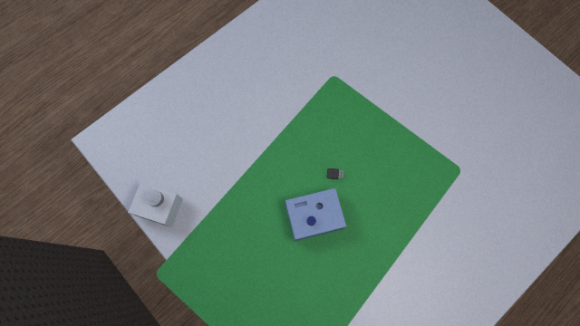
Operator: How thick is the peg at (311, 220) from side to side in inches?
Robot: 0.6 in
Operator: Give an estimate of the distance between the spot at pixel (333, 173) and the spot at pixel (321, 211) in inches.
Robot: 3.4 in
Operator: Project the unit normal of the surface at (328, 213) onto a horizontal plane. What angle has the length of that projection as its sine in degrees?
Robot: 0°
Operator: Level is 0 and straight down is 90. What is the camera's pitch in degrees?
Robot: 74°
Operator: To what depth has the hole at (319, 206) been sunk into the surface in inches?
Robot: 0.7 in
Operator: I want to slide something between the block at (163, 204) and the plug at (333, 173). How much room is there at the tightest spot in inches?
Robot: 10.5 in
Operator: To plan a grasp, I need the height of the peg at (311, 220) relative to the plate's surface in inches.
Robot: 0.3 in
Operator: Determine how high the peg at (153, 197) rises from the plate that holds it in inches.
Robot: 0.6 in
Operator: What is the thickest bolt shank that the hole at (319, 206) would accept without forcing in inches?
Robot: 0.5 in
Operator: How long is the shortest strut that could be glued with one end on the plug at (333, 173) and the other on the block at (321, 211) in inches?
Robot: 1.0 in
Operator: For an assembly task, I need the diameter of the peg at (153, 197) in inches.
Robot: 1.1 in
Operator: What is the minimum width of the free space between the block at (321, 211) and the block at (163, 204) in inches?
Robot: 7.4 in
